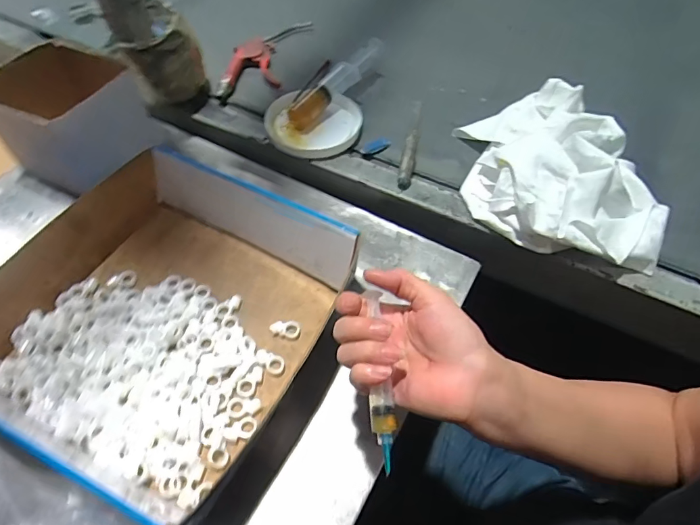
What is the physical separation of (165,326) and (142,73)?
36.2 cm

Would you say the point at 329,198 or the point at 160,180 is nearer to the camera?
the point at 160,180

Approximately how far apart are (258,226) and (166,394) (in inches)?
7.90

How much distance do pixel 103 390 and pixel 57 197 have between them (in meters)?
0.311

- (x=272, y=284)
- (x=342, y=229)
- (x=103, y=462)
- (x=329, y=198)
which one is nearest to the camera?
(x=103, y=462)

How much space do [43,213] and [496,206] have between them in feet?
1.854

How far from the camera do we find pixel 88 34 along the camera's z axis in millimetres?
760

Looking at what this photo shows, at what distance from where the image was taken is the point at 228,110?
2.133 ft

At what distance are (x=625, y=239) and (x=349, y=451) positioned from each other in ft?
1.188

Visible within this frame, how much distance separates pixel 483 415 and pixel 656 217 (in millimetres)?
358

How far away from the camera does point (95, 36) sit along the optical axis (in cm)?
75.1

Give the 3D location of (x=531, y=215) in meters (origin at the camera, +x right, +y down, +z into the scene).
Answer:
(0.193, -0.050, 0.480)

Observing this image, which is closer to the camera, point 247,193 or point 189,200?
point 247,193

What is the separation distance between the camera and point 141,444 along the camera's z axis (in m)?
0.374

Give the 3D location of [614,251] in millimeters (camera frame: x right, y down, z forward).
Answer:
(277, -12, 474)

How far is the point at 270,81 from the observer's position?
69.1 centimetres

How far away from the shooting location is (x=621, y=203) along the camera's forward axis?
0.507 meters

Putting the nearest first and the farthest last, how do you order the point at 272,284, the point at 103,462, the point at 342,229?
the point at 103,462 < the point at 342,229 < the point at 272,284

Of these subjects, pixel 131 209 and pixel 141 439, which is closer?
pixel 141 439

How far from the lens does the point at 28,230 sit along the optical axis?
551 millimetres

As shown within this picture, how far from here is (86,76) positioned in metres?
0.615

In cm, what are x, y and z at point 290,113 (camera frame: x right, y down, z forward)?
(-8.1, -20.0, 59.3)

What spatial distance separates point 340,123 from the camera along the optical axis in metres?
0.634
